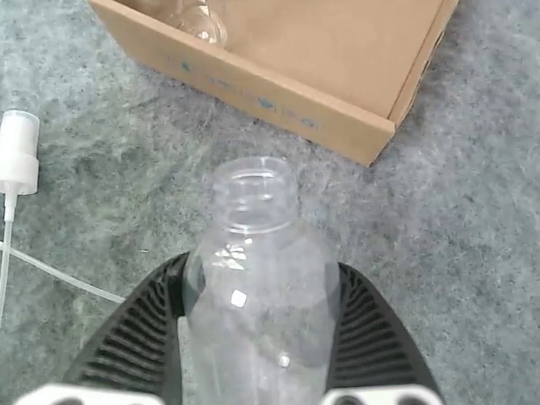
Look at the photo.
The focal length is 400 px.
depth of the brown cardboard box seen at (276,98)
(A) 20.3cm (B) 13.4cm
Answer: (A)
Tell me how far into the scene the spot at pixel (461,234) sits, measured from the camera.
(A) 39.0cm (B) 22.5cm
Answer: (B)
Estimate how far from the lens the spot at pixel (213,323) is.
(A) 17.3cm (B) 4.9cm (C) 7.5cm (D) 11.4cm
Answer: (D)
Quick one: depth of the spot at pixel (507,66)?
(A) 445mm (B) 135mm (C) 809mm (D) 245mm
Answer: (D)
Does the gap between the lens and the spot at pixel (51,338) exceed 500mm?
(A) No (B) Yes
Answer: (A)
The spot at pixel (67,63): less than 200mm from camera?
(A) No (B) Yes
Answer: (A)
